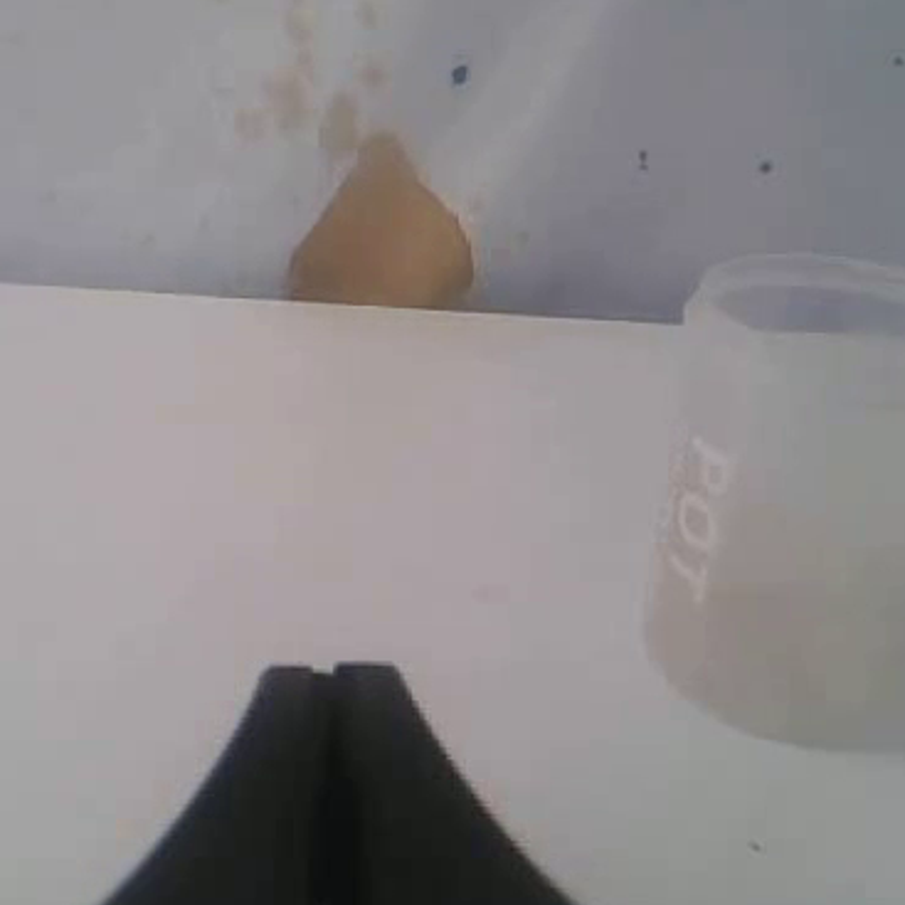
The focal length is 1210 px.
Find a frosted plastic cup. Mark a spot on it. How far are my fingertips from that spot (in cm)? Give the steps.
Where the fingertips would meet: at (325, 733), depth ≈ 12.0 cm
Frosted plastic cup: at (847, 388), depth ≈ 34.6 cm
Forward = object depth - fingertip depth = 34.6 - 12.0 = 22.6 cm
Right of the fingertips ≈ 15.0 cm
Down from the fingertips ≈ -3.8 cm
Total distance = sqrt(forward^2 + right^2 + down^2) = sqrt(22.6^2 + 15.0^2 + (-3.8)^2) = 27.4 cm
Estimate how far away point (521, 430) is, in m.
0.56
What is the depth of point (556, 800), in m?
0.36
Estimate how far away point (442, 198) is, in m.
0.68
